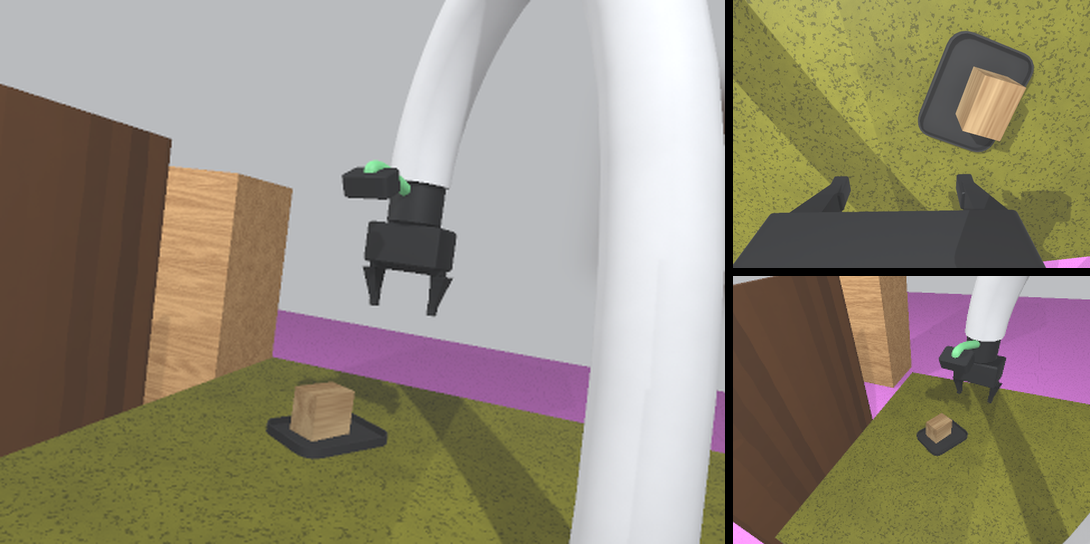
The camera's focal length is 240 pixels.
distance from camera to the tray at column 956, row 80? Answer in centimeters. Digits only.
27.8
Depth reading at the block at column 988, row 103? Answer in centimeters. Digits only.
23.4
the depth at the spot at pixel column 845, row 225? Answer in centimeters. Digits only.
7.7
